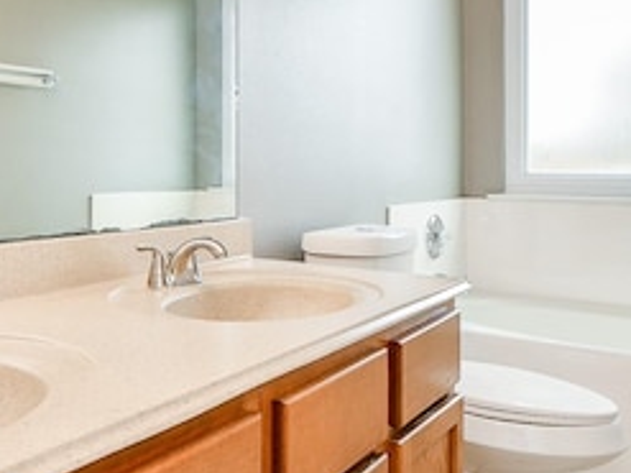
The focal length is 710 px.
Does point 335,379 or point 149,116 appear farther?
point 149,116

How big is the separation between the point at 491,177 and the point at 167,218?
217cm

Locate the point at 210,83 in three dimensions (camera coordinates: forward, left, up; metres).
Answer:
(1.73, 0.27, 0.39)

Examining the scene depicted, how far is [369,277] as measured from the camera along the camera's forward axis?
5.00 feet

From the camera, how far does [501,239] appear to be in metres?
3.40

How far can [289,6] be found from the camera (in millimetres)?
1977

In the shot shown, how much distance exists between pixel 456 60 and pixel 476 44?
146mm

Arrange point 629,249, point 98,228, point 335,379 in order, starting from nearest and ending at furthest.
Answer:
point 335,379 < point 98,228 < point 629,249

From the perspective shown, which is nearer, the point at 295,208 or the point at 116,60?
the point at 116,60

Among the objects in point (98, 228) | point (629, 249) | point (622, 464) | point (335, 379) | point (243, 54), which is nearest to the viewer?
point (335, 379)

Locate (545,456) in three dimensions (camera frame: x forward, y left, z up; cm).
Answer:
(186, -50, -49)

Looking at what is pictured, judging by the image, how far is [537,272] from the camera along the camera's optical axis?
10.9ft

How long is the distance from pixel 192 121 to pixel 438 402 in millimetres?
811

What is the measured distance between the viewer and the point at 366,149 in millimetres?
2513

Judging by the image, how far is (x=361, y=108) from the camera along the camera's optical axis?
246 centimetres

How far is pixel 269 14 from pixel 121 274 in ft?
2.85

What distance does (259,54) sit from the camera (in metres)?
1.85

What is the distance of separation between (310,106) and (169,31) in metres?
0.62

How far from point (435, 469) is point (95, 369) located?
858 mm

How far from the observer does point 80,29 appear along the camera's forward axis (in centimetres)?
136

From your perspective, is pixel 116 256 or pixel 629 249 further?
pixel 629 249

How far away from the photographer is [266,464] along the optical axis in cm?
95

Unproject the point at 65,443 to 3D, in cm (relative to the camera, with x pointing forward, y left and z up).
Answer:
(59, 21, -18)
